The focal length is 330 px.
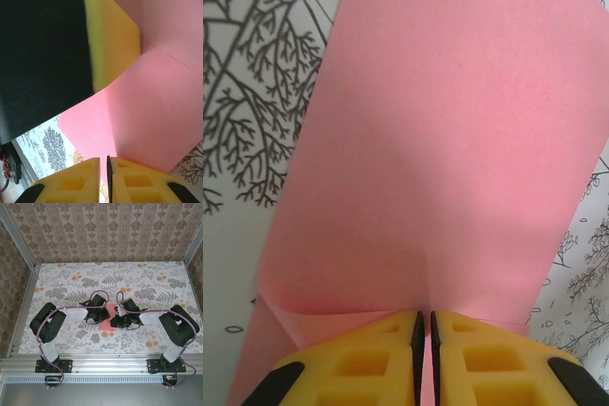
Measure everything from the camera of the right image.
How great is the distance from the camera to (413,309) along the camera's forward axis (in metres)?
0.091

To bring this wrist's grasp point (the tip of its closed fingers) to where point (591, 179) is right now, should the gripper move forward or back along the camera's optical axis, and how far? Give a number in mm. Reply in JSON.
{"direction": "forward", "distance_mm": 22}

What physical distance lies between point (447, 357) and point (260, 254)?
4.2 cm

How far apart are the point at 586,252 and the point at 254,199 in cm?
12.3

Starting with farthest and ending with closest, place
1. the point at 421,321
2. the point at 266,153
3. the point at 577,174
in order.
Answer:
the point at 577,174
the point at 421,321
the point at 266,153

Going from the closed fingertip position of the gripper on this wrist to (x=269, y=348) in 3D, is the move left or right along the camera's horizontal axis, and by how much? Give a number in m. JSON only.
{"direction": "left", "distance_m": 0.036}

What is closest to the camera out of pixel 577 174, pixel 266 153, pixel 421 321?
pixel 266 153

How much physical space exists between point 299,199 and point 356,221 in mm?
13

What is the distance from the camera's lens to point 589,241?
12.8 centimetres

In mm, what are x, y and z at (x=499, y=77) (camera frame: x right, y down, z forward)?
(23, -31, 81)

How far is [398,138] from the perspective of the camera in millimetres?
73

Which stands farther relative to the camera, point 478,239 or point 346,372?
point 478,239

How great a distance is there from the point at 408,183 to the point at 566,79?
5.8 centimetres

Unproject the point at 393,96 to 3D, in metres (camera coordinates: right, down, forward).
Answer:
(-0.003, -0.022, 0.069)

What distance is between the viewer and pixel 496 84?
3.19 inches

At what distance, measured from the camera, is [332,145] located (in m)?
0.066

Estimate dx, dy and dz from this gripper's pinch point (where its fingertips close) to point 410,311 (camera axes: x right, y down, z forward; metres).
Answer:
(-0.005, -0.005, -0.005)

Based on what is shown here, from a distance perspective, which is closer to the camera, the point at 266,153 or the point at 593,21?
the point at 266,153

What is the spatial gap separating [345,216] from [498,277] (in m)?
0.058

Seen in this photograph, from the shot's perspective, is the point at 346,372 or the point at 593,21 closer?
the point at 346,372

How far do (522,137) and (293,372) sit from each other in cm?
7.9

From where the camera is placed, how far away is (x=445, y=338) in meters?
0.072

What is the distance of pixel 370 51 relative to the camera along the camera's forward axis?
64mm

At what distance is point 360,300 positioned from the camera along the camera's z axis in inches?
3.18

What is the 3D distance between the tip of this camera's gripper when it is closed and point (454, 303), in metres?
0.011

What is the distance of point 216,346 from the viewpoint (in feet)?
0.222

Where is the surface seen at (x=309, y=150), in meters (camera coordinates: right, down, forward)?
(-0.019, -0.010, 0.064)
